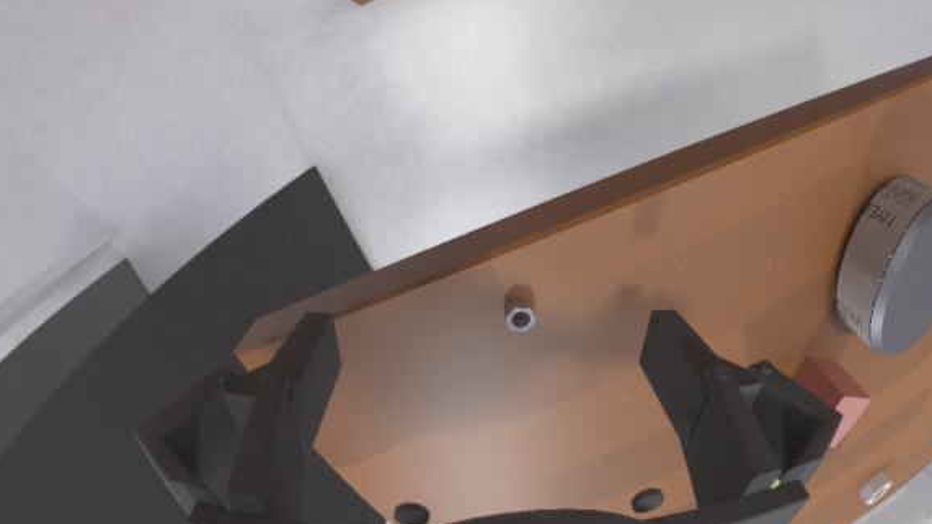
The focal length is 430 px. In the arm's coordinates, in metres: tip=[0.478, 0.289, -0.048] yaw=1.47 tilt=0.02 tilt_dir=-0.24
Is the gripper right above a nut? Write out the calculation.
Nut: at (523, 322)
Where the gripper would land: (490, 299)
Error right in the image ≈ 0.013 m
Error up in the image ≈ -0.009 m
Image right, in the arm's axes = (cos(yaw), sin(yaw)) = (cos(1.47), sin(1.47)) = (0.101, 0.995)
Image up, in the arm's axes = (-sin(yaw), cos(yaw)) = (-0.995, 0.101)
Move = error right × image right + error up × image up = 0.013 × (0.101, 0.995) + (-0.009) × (-0.995, 0.101) = (0.010, 0.012) m
Target = tip + move = (0.478, 0.289) + (0.010, 0.012) = (0.488, 0.301) m
Length of the move = √(0.010² + 0.012²) = 0.016 m
Lined up (within 0.02 m)? 0.016 < 0.02, so yes
